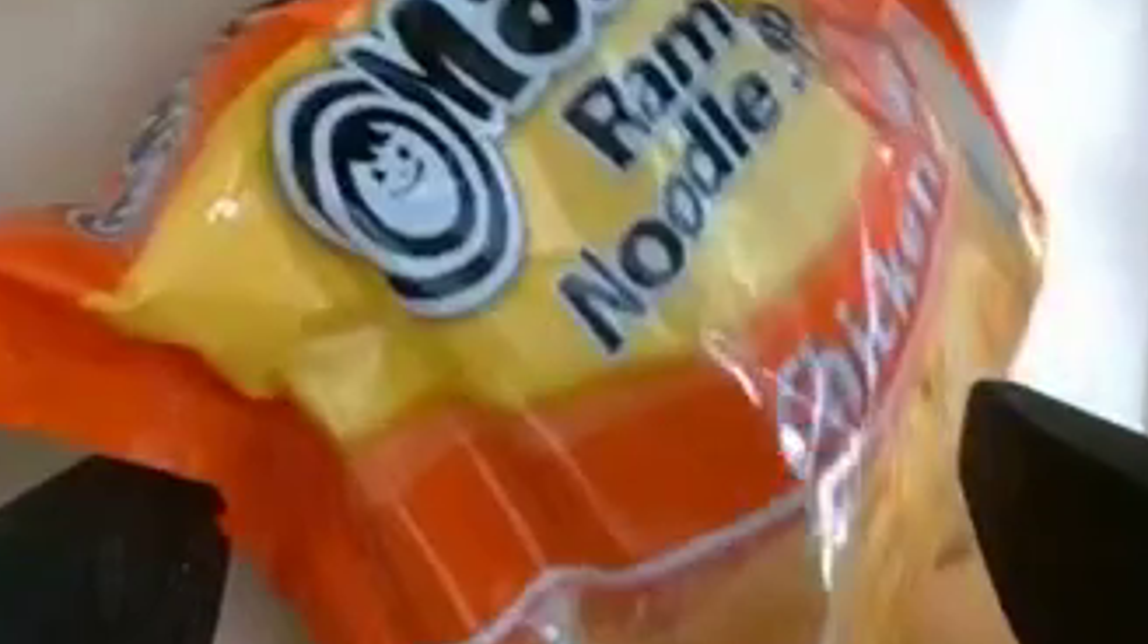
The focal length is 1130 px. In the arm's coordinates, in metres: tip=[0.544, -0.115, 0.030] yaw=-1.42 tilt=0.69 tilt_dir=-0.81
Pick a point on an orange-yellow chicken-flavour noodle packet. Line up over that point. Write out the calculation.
Orange-yellow chicken-flavour noodle packet: pixel (540, 344)
Spot straight below the gripper: (579, 464)
Error right in the image ≈ -0.010 m
Error up in the image ≈ 0.012 m
Image right, in the arm's axes = (cos(yaw), sin(yaw)) = (cos(-1.42), sin(-1.42)) = (0.150, -0.989)
Image up, in the arm's axes = (-sin(yaw), cos(yaw)) = (0.989, 0.150)
Move = error right * image right + error up * image up = -0.010 * (0.150, -0.989) + 0.012 * (0.989, 0.150) = (0.010, 0.012) m
Target = tip + move = (0.544, -0.115) + (0.010, 0.012) = (0.554, -0.103) m
Distance to move = sqrt(0.010^2 + 0.012^2) = 0.016 m
Already lined up (within 0.02 m)? 0.016 < 0.02, so yes
